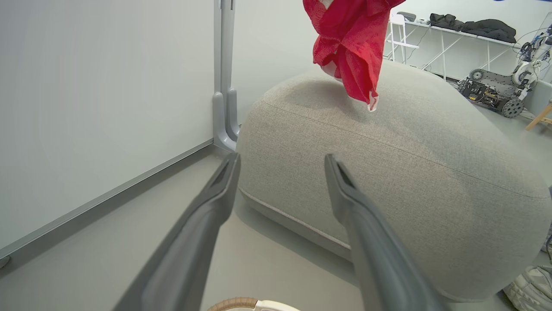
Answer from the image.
From the seat at [409, 172] to the spot at [432, 115] it is 153 mm.
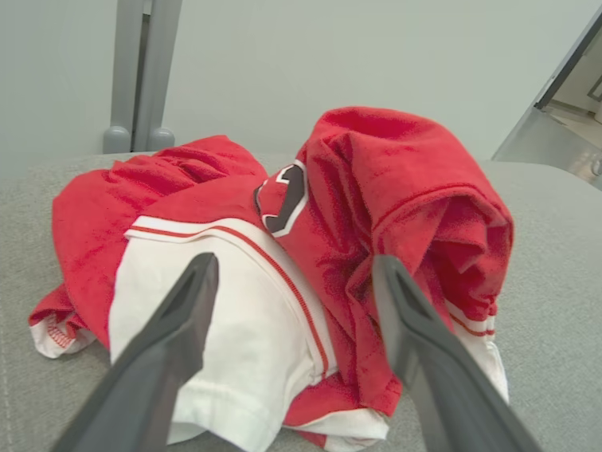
From the spot at [300, 10] to the clothing at [410, 186] it is 571 mm.
